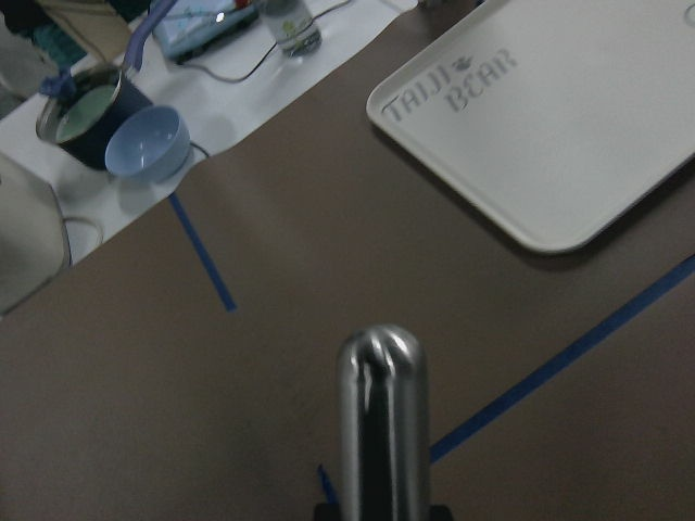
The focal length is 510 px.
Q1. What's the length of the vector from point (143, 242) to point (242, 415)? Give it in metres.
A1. roughly 0.243 metres

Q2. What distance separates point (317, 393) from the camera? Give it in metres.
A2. roughly 0.394 metres

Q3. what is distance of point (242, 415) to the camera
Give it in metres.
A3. roughly 0.408 metres

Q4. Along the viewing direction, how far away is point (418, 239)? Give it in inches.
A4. roughly 16.7 inches

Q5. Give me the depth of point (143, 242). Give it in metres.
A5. roughly 0.548 metres

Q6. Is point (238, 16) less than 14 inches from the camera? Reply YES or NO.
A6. NO

